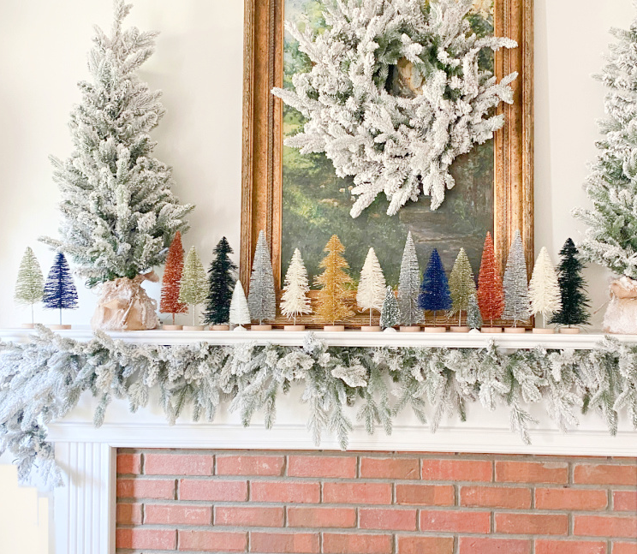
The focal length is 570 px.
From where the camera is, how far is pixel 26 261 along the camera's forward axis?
1.56 meters

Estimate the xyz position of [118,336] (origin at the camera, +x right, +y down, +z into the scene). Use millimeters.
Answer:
(-498, 148, 1467)

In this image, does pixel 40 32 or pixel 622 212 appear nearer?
pixel 622 212

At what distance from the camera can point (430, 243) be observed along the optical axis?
5.14 ft

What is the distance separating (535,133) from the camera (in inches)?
61.9

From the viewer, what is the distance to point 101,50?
5.11ft

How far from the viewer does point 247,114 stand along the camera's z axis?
1.62 m

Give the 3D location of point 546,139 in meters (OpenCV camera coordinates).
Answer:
(0.64, -0.38, 1.57)

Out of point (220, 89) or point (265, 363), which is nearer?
point (265, 363)

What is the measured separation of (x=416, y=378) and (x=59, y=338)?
87cm

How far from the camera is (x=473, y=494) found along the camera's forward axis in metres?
1.50

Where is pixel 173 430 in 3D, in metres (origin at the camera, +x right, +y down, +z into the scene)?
(-0.39, 0.41, 1.57)

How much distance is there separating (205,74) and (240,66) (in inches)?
4.0

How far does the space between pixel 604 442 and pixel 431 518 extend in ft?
1.63

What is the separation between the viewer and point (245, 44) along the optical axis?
1.63 m

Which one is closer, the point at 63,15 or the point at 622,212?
the point at 622,212

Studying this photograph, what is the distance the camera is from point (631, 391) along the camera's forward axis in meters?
1.32

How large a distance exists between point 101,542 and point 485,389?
3.62ft

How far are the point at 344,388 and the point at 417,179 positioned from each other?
1.97 ft

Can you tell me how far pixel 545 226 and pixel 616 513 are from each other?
78 centimetres

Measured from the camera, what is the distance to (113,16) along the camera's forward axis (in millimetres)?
1698
